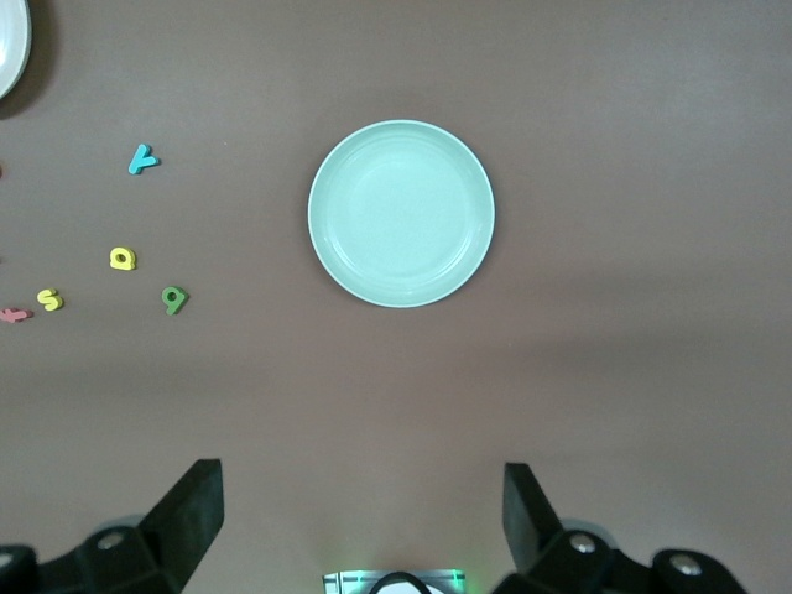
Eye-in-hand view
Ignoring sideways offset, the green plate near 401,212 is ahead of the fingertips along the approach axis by 382mm.
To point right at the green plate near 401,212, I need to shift 17mm right and 112mm up.
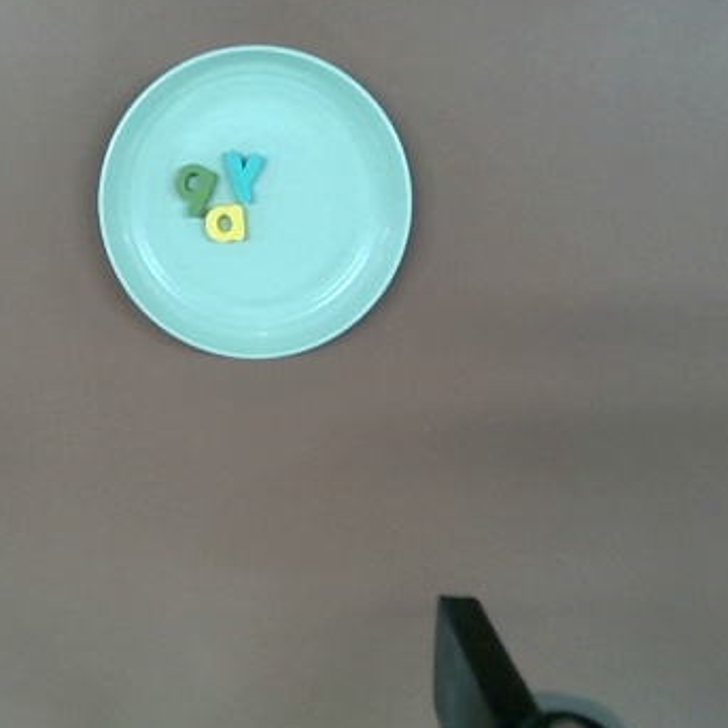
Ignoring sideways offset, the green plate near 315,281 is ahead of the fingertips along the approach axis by 397mm.
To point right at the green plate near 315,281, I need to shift 54mm right and 37mm up.
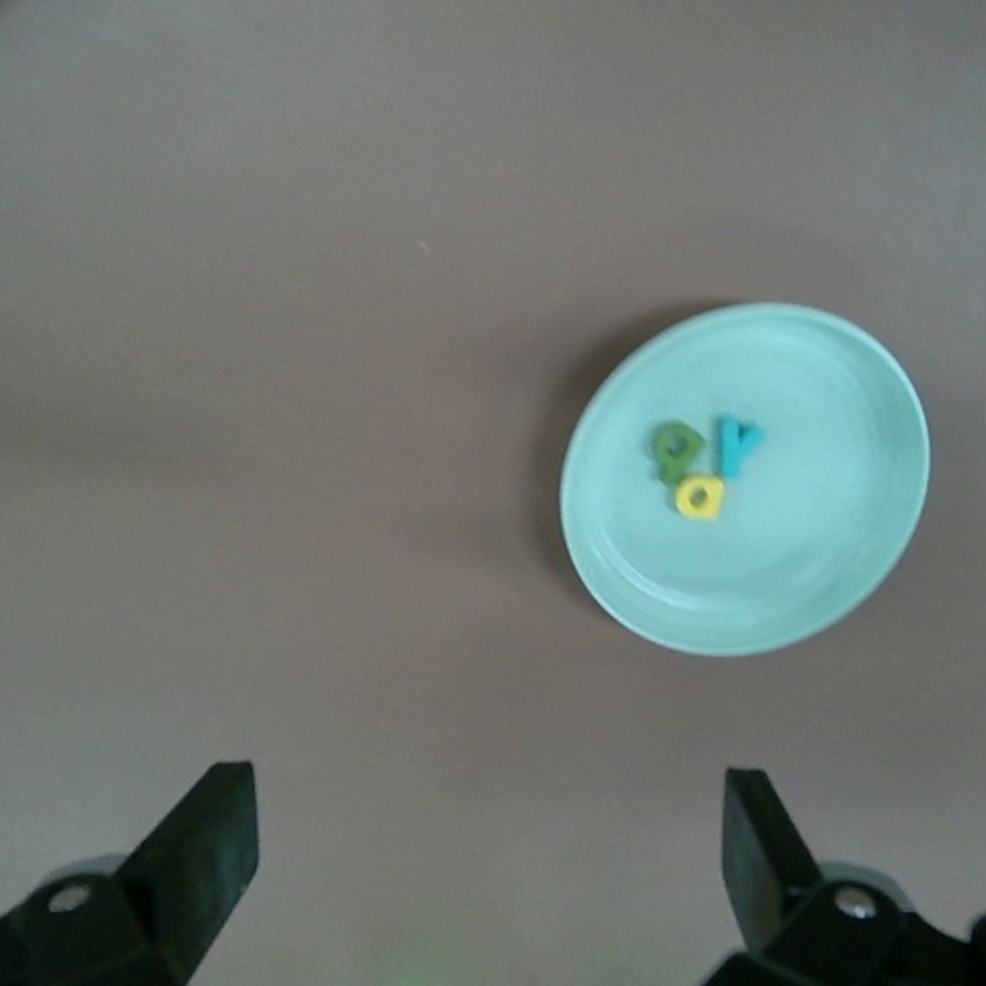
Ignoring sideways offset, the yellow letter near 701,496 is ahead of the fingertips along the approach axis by 280mm.
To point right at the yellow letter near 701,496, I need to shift 97mm right and 28mm up.
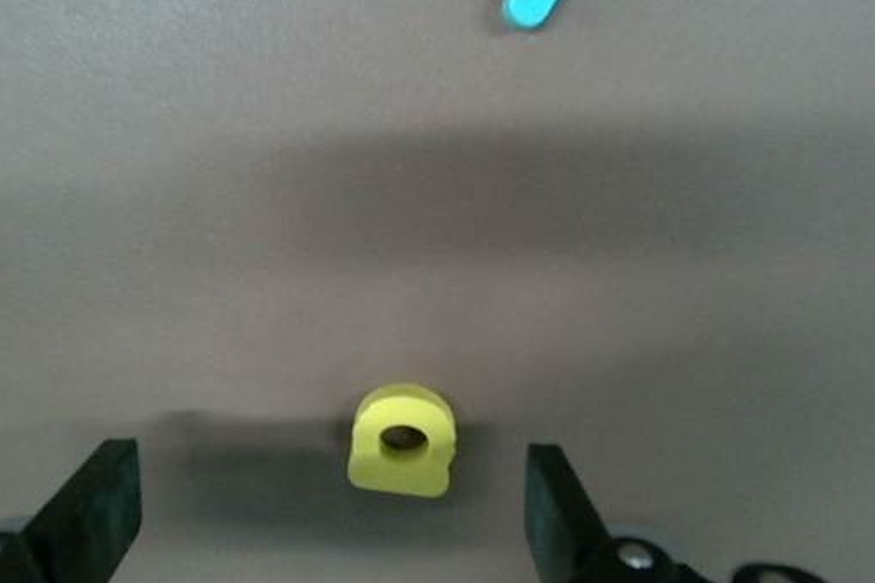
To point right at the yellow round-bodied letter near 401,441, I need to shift 15mm right and 5mm up.
